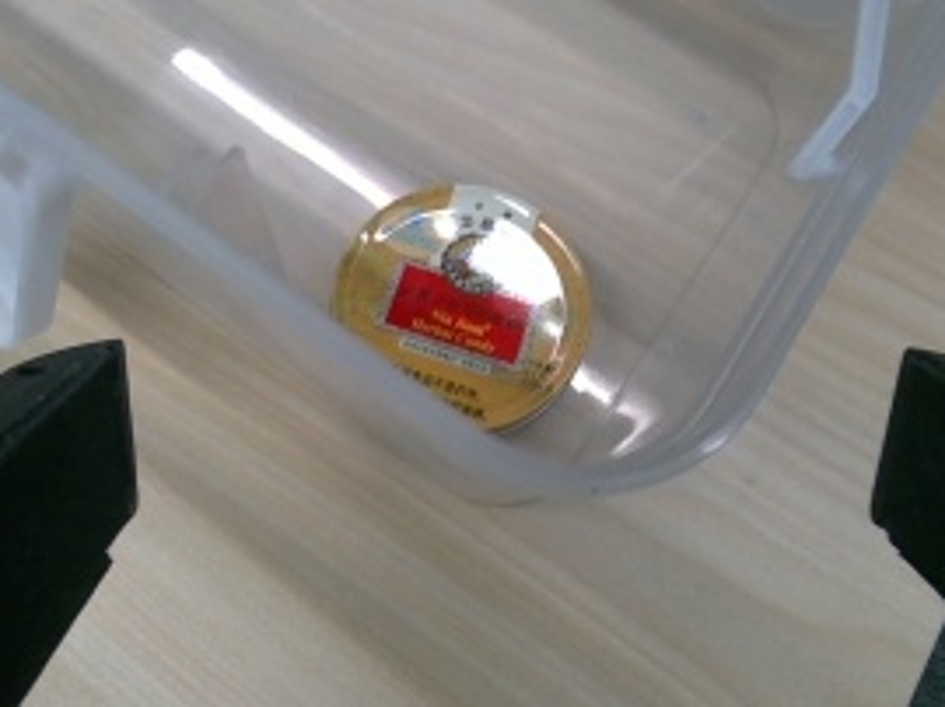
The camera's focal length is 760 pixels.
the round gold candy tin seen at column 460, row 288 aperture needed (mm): 68
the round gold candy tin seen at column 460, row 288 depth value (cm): 21
